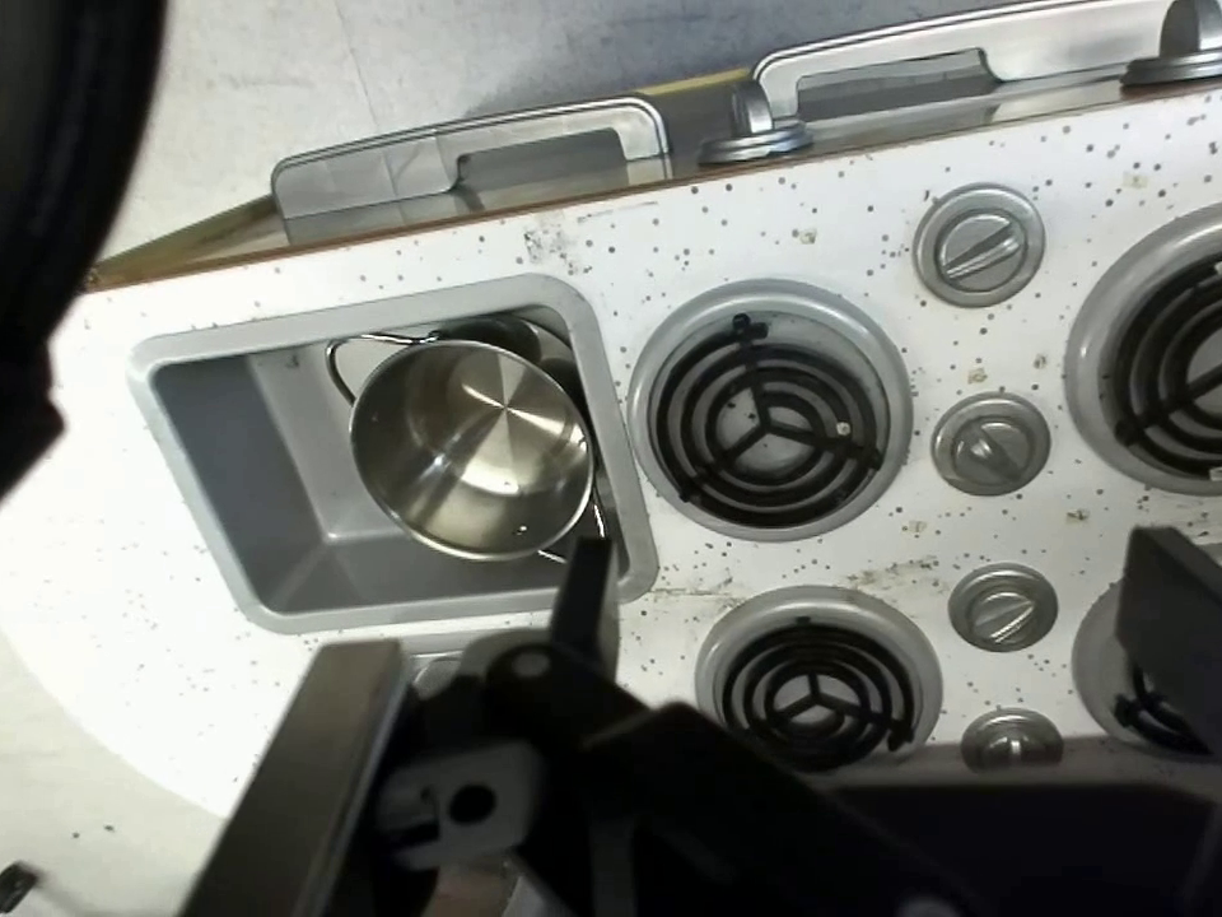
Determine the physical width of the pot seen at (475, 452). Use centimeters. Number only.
12.9
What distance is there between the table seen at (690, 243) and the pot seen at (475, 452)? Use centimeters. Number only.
17.8
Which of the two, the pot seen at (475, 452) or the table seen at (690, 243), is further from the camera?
pot
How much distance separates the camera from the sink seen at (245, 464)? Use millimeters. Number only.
524
